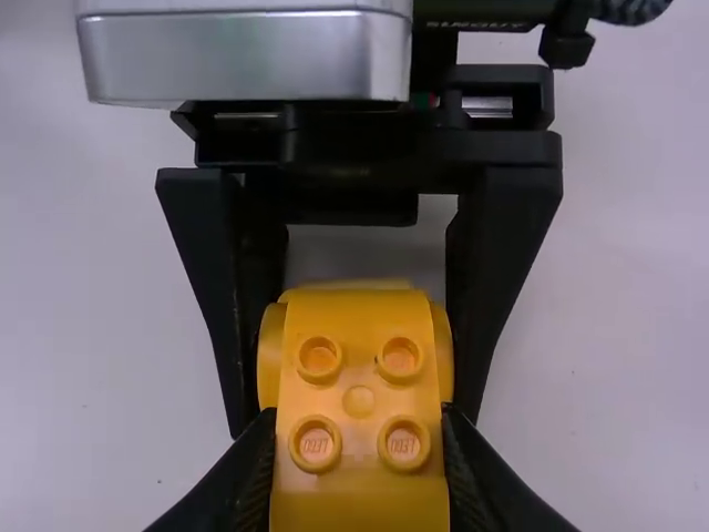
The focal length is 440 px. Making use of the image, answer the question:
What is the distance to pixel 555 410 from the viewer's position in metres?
0.140

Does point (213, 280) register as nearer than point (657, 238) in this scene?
Yes

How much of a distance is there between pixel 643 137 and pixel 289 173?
7.25 inches

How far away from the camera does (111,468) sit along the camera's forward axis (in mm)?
133

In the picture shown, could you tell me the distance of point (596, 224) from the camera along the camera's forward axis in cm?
18.0

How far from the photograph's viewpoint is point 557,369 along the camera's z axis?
14.8cm

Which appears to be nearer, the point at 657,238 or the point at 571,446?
the point at 571,446

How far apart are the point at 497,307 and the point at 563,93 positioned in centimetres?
16.7

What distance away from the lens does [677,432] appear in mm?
136

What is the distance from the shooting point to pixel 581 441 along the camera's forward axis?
13.5cm

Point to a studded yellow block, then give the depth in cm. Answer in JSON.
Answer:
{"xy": [359, 438], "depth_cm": 8.1}

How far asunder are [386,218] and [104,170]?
0.452 feet

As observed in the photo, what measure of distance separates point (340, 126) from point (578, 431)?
0.387ft

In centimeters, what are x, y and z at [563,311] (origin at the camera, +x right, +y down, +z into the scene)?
(7.6, 1.5, 15.9)

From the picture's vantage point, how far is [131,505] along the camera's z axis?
0.419 feet

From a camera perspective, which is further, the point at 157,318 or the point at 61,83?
the point at 61,83

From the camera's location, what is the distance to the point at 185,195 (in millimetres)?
109

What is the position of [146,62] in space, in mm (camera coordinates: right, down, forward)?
(-32, -32, 67)
